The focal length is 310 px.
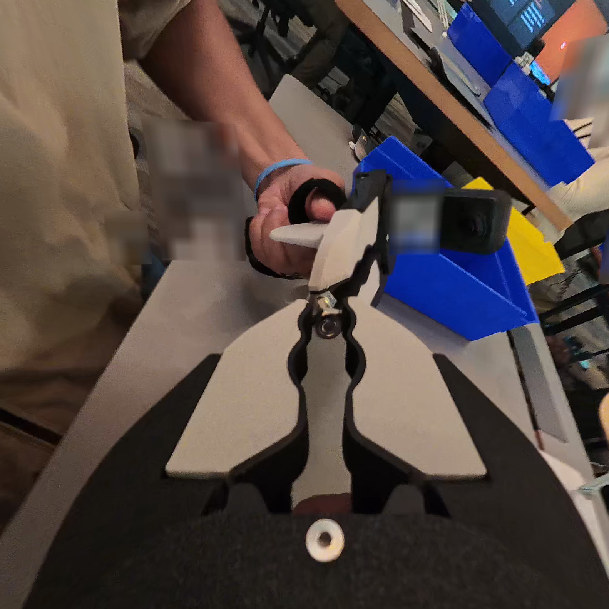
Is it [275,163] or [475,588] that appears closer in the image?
[475,588]

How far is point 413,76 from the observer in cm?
61.7

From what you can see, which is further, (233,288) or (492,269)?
(492,269)

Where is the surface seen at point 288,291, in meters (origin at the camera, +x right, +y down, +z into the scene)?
(-0.014, -0.012, 0.343)

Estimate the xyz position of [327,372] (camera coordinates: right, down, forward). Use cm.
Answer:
(2.7, 7.1, 31.5)

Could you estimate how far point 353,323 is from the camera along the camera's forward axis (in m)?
0.109

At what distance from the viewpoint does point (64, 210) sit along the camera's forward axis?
0.713ft

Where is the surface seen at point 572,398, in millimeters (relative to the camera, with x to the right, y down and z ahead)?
(1822, 638, 1905)

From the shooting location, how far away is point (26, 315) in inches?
8.89

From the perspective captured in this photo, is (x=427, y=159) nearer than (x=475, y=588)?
No

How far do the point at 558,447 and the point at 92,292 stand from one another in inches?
27.18

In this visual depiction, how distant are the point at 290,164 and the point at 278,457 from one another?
277 millimetres

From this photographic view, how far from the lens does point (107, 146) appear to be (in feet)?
0.774

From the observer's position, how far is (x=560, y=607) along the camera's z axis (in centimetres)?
3.7

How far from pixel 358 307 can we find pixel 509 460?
0.227 feet

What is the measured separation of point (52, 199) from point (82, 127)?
0.165ft

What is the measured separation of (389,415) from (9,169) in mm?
218

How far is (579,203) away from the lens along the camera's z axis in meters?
1.022

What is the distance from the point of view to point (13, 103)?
0.552 feet

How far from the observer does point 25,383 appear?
0.233 m

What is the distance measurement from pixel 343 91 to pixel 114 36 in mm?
1743

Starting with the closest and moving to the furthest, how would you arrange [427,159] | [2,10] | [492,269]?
[2,10], [492,269], [427,159]

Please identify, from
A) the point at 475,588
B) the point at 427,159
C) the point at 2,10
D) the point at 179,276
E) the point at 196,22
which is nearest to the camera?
the point at 475,588
